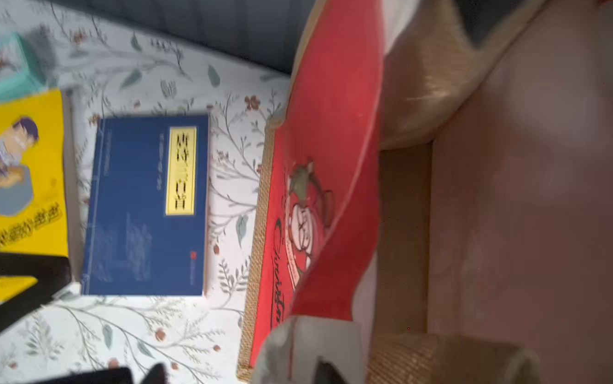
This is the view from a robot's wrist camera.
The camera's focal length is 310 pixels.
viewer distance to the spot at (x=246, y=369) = 28.3 centimeters
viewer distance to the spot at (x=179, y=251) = 29.4 centimeters
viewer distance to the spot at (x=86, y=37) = 35.0 centimeters
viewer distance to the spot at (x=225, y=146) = 34.2 centimeters
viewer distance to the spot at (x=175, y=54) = 36.0 centimeters
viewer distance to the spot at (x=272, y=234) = 30.6 centimeters
